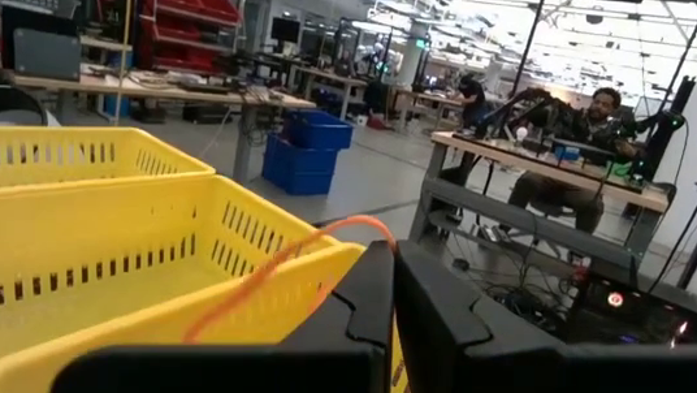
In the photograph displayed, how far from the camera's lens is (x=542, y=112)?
256.9 centimetres

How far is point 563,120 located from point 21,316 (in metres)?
2.815

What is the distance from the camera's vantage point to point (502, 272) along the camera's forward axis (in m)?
2.836

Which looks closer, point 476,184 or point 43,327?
point 43,327

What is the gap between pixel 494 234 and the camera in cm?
282.4

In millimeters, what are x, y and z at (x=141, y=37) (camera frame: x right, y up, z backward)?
(-1839, 1412, -3662)

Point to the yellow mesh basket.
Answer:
(89,236)

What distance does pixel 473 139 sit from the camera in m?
2.582

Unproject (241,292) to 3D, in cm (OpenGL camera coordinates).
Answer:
(-4.0, -3.5, -15.6)

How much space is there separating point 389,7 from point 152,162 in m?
5.454

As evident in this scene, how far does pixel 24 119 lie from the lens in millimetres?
437

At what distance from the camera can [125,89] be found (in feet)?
6.496

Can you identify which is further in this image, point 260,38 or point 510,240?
point 260,38

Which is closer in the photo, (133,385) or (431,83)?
(133,385)

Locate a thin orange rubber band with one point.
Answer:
[249, 286]

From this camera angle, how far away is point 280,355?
0.114 ft

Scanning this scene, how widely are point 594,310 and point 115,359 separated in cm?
235.3

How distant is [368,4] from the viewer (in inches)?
209.74

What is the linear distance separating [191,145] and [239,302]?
368.1 cm
